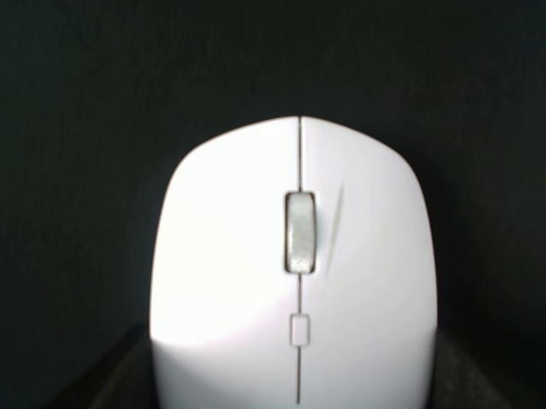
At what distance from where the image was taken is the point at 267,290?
109 millimetres

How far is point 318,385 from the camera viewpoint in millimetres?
108

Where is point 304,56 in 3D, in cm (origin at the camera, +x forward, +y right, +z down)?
(13.1, 0.8, -3.7)

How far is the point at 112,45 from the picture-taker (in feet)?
0.435

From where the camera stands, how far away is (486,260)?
140mm

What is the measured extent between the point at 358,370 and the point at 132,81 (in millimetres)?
89

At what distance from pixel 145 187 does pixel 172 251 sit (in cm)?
2.9

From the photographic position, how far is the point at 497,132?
134 millimetres

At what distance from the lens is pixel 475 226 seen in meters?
0.138

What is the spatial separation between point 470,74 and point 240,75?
2.27 inches

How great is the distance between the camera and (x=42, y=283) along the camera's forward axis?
0.467 ft

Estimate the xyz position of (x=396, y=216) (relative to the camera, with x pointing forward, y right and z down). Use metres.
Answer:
(0.114, 0.027, 0.003)

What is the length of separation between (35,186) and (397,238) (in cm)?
9.4

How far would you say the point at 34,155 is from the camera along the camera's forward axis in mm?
136

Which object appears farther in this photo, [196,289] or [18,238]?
[18,238]

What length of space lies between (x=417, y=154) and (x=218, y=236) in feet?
0.190

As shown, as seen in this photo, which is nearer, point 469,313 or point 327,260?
point 327,260

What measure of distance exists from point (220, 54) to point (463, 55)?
0.198 ft

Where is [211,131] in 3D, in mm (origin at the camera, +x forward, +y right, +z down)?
(135, -16, -19)

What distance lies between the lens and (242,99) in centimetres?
13.3
